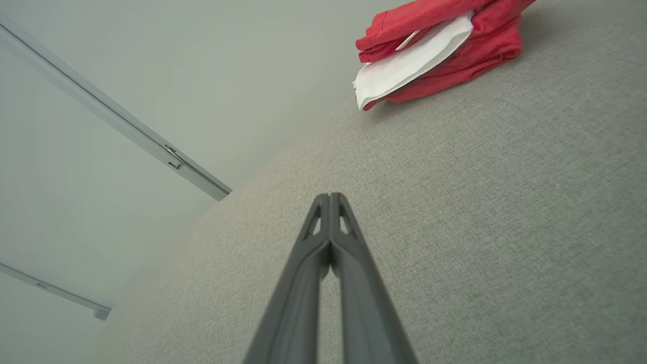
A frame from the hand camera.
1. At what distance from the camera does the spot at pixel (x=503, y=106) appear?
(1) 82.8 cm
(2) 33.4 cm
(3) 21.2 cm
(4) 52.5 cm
3
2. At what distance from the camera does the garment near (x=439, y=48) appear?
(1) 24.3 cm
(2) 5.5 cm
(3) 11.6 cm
1
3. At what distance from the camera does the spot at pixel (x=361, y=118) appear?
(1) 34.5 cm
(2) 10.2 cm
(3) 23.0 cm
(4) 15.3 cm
1
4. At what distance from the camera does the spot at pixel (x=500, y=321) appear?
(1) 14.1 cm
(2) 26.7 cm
1
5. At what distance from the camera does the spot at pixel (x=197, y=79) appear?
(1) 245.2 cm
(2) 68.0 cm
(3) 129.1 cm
2
